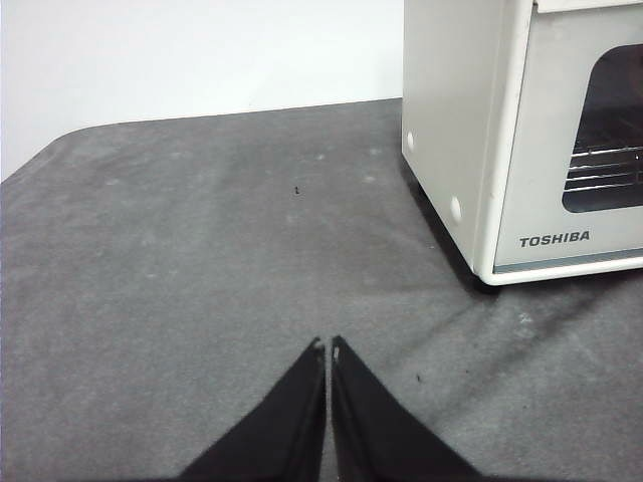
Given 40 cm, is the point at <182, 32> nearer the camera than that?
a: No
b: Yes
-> a: No
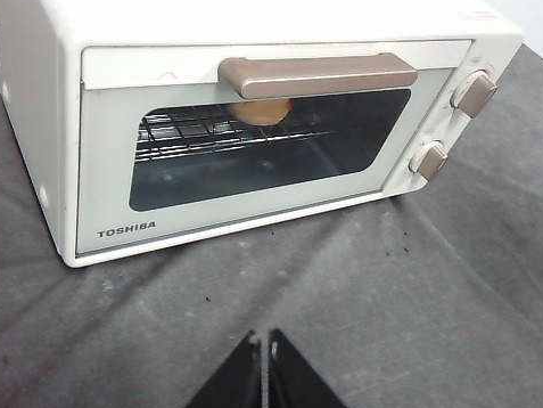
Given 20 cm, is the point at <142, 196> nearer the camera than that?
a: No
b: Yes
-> a: No
